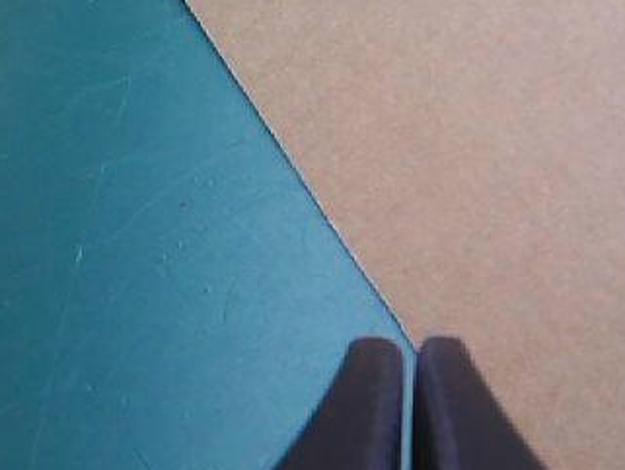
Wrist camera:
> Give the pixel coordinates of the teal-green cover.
(10, 221)
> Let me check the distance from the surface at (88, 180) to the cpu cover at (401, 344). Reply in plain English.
I can't see the cpu cover here.
